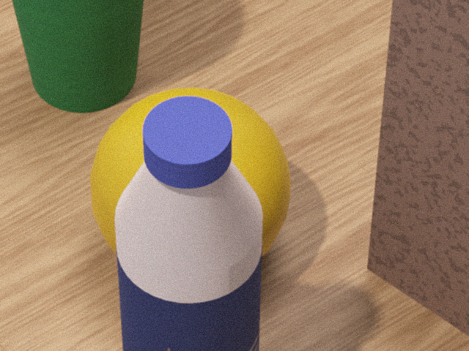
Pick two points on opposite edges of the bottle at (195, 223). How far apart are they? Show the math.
True size ≈ 5.1 cm
Endpoints: (115, 223), (261, 223)
Size in pixels = 261 − 115 = 146 px
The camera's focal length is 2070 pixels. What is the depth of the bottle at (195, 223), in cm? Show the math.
Distance from the camera = focal length × true size ÷ size in pixels = 2070 × 5.1 ÷ 146 = 72.3 cm
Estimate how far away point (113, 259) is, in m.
0.855
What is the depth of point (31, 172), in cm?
88.3
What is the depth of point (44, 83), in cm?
89.6
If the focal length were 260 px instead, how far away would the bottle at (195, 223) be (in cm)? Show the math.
Distance from the camera = focal length × true size ÷ size in pixels = 260 × 5.1 ÷ 146 = 9.1 cm
